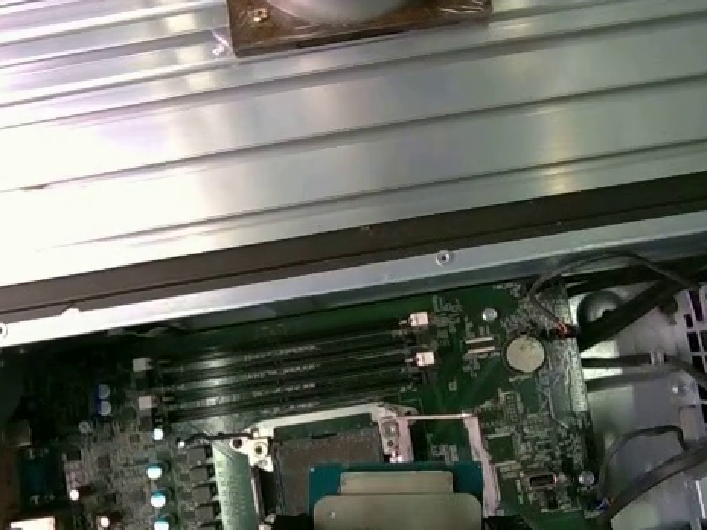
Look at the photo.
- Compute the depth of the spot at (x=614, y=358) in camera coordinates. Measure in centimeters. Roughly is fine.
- approximately 34cm
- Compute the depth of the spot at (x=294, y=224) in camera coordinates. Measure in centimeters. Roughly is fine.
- approximately 37cm
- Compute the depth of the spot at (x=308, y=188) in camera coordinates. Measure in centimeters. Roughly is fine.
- approximately 37cm
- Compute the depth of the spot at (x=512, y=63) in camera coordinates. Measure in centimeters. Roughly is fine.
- approximately 38cm
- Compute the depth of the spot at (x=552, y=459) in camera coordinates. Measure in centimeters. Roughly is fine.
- approximately 31cm
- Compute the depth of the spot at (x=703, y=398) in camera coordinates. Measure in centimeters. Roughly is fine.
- approximately 32cm
